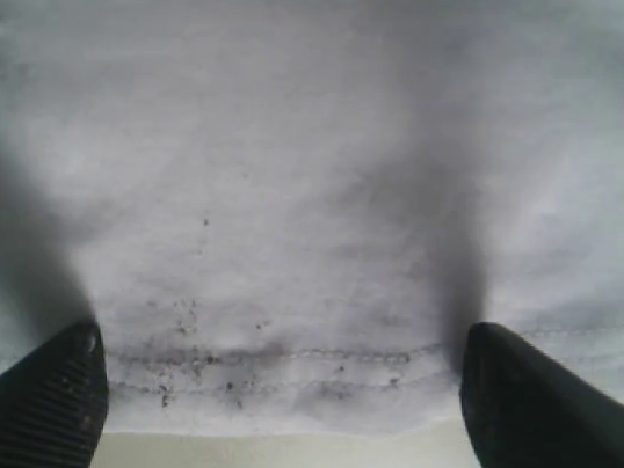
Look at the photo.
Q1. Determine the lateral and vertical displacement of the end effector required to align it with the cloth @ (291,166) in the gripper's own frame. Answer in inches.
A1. right 0.0, up 1.7

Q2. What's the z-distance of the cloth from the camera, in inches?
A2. 4.4

